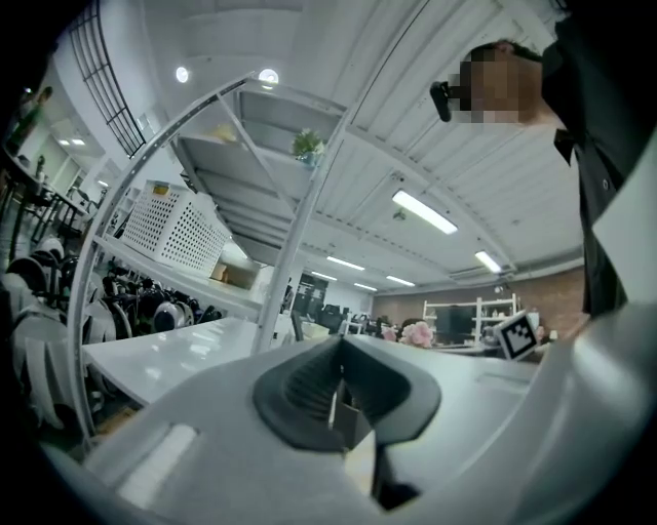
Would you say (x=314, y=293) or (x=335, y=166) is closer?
(x=335, y=166)

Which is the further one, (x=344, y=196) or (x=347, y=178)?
(x=344, y=196)

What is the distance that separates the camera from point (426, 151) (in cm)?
145.7

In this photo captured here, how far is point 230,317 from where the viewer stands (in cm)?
168.6

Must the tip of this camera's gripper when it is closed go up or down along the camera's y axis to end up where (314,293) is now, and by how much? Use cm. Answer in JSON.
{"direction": "down", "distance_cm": 112.0}

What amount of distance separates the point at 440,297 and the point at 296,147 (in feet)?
19.097

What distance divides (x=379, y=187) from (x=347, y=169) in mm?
548

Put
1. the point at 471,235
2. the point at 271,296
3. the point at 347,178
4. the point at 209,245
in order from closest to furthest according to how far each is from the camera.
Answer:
1. the point at 271,296
2. the point at 209,245
3. the point at 347,178
4. the point at 471,235

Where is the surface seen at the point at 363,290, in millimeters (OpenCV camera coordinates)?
(968, 1118, 5545)

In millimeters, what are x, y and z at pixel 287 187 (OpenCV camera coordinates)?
(-189, -281, 548)

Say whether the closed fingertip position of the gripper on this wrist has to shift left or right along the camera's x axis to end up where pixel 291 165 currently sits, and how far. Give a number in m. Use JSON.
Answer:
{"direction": "left", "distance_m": 0.152}

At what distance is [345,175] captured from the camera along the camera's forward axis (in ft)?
7.071

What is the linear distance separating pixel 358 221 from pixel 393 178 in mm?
1327

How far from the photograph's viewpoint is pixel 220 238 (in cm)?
54.4

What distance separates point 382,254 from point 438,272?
5.961ft

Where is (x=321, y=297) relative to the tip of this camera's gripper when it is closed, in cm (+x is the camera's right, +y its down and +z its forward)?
(-54.8, 126.8, 518.9)

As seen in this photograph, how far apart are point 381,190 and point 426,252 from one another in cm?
237.9

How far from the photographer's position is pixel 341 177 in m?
2.210

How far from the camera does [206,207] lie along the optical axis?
40.5cm

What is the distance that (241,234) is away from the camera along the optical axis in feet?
3.904

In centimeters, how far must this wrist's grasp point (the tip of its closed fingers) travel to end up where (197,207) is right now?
55.0

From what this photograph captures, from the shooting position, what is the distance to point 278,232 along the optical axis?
98.4 centimetres

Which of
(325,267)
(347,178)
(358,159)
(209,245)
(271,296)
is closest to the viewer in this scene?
(271,296)

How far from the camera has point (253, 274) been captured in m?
1.256

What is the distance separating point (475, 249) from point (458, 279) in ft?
5.367

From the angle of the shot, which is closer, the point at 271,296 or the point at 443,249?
the point at 271,296

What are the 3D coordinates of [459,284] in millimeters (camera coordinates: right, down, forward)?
(3895, 784, 4186)
